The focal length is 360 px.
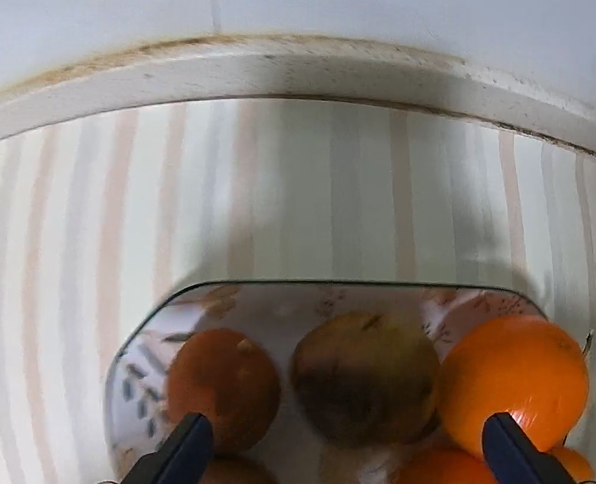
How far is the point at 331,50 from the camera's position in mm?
184

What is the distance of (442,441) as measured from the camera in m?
0.17

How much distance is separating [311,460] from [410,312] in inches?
3.89

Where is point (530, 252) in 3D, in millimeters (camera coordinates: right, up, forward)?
(159, -1, 213)

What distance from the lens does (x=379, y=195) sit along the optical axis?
0.696 feet

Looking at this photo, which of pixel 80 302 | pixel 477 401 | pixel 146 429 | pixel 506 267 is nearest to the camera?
pixel 477 401

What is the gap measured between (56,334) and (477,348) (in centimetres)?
23.7

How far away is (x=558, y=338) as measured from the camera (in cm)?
13.1

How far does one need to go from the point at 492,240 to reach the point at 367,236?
0.284 ft

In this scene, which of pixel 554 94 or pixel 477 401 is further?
pixel 554 94

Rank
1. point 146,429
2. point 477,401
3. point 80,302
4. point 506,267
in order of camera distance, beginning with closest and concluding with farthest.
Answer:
point 477,401
point 146,429
point 80,302
point 506,267

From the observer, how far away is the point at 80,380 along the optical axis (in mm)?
179

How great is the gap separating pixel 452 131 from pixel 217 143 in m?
0.15

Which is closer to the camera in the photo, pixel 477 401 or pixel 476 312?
pixel 477 401

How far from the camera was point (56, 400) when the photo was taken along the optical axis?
17.5cm

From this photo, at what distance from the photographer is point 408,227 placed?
209mm

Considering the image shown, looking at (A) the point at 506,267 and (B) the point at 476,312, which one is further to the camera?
(A) the point at 506,267

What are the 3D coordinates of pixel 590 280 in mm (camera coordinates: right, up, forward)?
(226, -19, 214)

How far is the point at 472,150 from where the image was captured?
0.22 m

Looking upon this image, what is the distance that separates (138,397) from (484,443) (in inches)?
6.37

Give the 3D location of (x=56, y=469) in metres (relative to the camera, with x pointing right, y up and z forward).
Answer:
(-0.168, -0.135, 0.164)

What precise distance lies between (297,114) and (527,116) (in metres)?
0.17

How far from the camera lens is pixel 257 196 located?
0.21m
